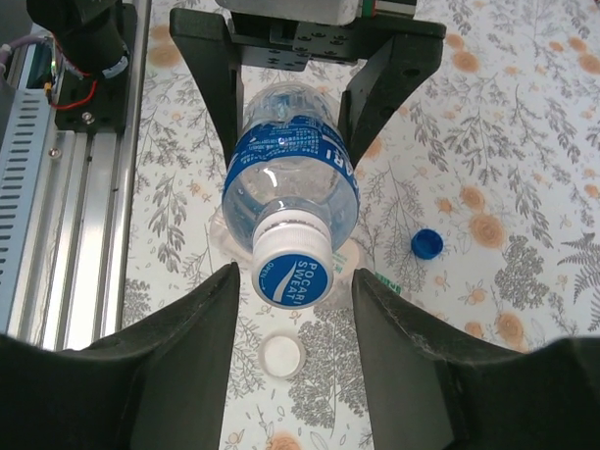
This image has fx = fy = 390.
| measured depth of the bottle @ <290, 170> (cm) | 16 |
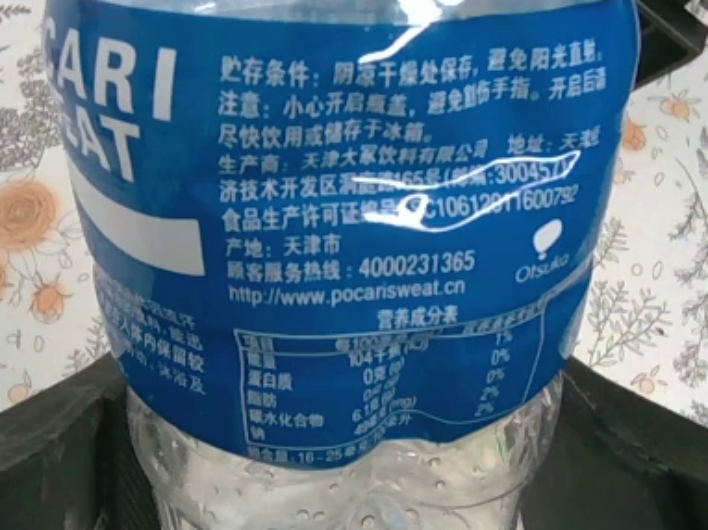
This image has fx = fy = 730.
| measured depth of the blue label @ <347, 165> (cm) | 6 |
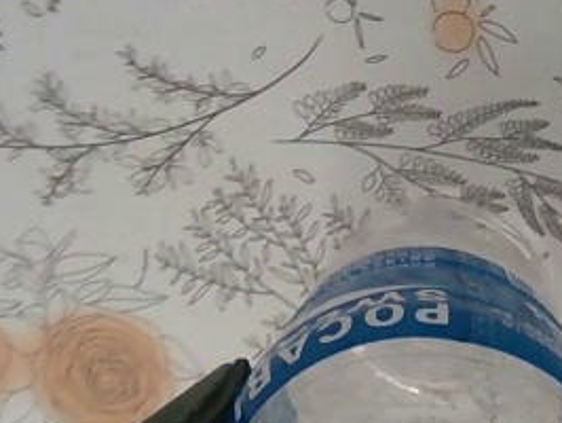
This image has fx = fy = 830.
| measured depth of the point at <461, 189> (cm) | 22 |
